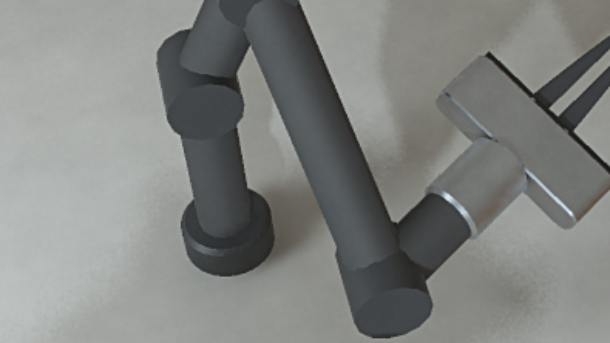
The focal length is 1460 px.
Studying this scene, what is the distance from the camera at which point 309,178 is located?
1.04m

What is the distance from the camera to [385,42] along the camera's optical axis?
1382mm

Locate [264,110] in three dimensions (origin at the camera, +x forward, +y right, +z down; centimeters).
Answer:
(133.7, -3.7, -5.6)

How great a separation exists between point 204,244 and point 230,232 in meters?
0.02

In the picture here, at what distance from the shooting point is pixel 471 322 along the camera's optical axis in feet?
3.82

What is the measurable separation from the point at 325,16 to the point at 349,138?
15.93 inches

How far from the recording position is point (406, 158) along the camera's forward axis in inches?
50.53

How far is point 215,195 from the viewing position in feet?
3.79

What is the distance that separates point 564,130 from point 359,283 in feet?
0.66

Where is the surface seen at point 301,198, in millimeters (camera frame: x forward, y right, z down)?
(1263, -3, 23)

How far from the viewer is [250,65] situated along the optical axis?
1.38 meters

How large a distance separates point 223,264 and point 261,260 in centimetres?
3.5

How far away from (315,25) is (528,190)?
37.6 centimetres

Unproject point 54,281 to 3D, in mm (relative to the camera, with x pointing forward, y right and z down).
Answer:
(1226, -209, 92)

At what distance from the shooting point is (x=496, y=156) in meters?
1.07

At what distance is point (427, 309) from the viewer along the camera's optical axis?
41.10 inches

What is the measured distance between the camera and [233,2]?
39.38 inches
